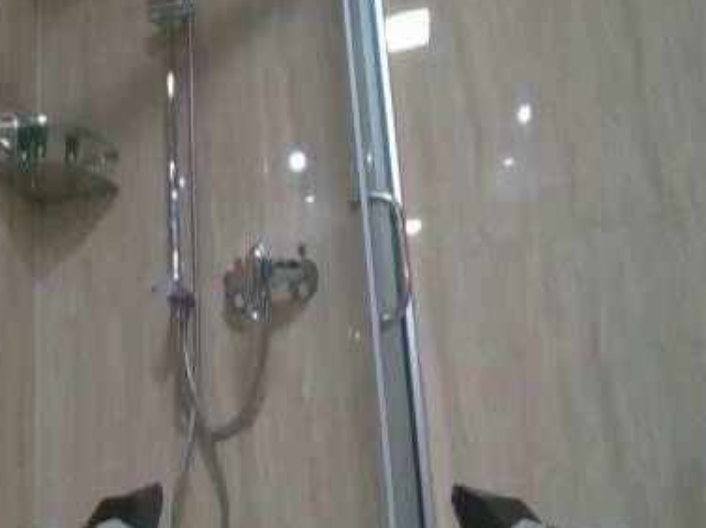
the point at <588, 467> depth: 1.22 metres.
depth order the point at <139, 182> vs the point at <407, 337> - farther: The point at <139, 182>.
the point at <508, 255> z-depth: 1.31 metres.
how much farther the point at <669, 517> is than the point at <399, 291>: 0.29 metres.
